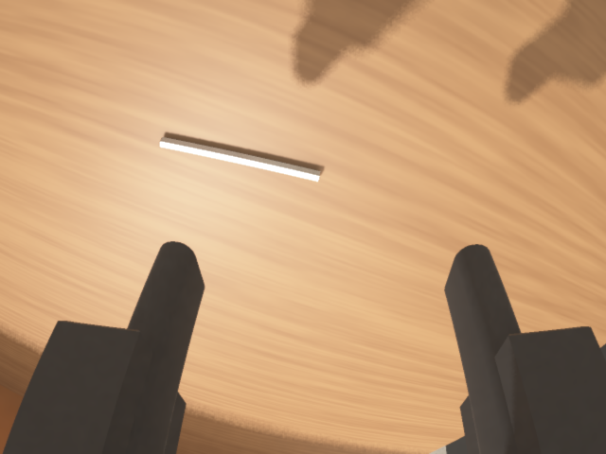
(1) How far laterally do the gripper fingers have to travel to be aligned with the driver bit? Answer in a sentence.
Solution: The lateral offset of the driver bit from the gripper fingertips is 3.2 cm to the left.
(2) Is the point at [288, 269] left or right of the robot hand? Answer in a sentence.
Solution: To line up with the point at [288, 269], the gripper must shift left.
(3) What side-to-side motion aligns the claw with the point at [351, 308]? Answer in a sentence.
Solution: Compared with the fingertips, the point at [351, 308] sits off to the side by 1.5 cm to the right.
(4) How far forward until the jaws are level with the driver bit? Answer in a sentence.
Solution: In the gripper's forward direction, the gap from the tips to the driver bit measures 5.8 cm.
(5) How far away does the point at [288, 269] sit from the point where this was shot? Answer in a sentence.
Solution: The camera's distance to the point at [288, 269] comes out to 18.4 cm.
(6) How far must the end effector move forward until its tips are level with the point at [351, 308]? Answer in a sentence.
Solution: In the gripper's forward direction, the gap from the tips to the point at [351, 308] measures 5.8 cm.
